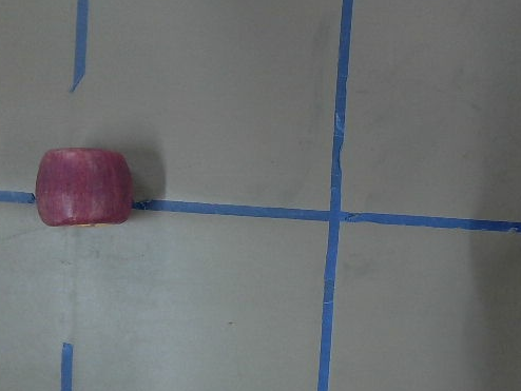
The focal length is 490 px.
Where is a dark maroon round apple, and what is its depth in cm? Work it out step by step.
Pixel: (83, 184)
Edge pixels: (83, 148), (85, 224)
Apparent size = √((85 - 83)² + (224 - 148)²) = 76 px
True size ≈ 6.3 cm
Depth = focal length · true size / apparent size = 490 · 6.3 / 76 = 40.6 cm
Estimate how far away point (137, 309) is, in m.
0.469
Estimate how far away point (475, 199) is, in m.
0.480
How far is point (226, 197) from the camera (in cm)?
46.7
